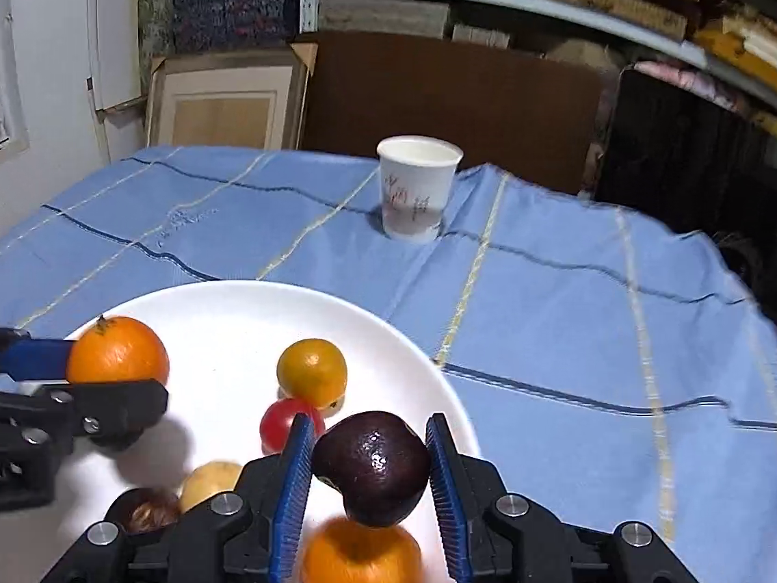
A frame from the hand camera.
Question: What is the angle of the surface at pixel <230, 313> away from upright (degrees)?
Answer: 52°.

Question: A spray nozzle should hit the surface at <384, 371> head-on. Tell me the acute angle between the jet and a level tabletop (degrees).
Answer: 54°.

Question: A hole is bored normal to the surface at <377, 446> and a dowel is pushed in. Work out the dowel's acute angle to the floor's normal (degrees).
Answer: 5°.

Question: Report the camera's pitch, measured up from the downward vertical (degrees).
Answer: 52°.

